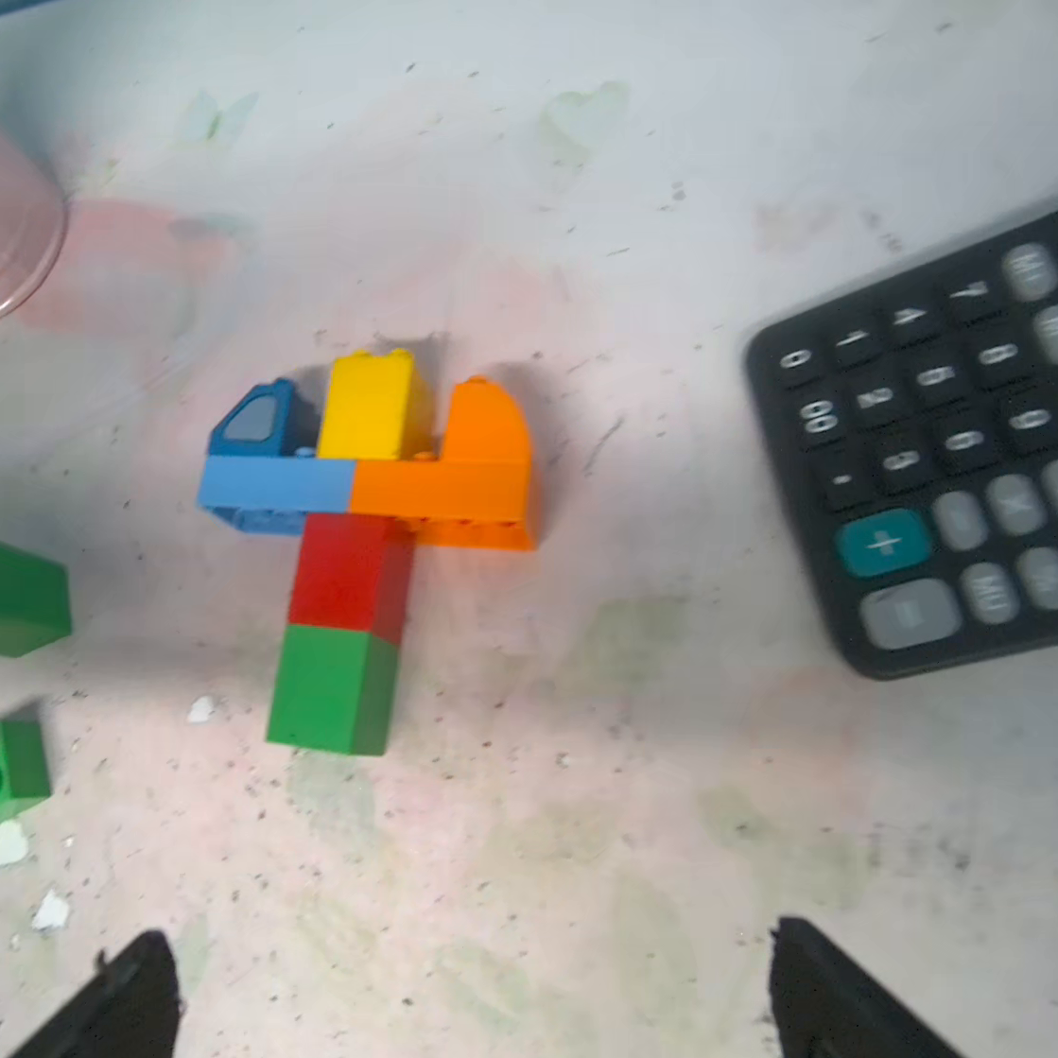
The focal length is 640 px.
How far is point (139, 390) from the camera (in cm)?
31.7
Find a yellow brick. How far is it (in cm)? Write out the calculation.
Pixel: (382, 407)
Endpoints: (374, 458), (376, 356)
Size in pixels = sqrt((376 - 374)**2 + (458 - 356)**2) = 102 px
Actual size ~ 3.8 cm
Depth = focal length * actual size / size in pixels = 640 * 3.8 / 102 = 23.8 cm
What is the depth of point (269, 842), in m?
0.243
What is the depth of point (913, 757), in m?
0.197
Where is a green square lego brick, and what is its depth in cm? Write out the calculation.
Pixel: (338, 667)
Endpoints: (276, 680), (393, 699)
Size in pixels = sqrt((393 - 276)**2 + (699 - 680)**2) = 119 px
Actual size ~ 4.2 cm
Depth = focal length * actual size / size in pixels = 640 * 4.2 / 119 = 22.6 cm
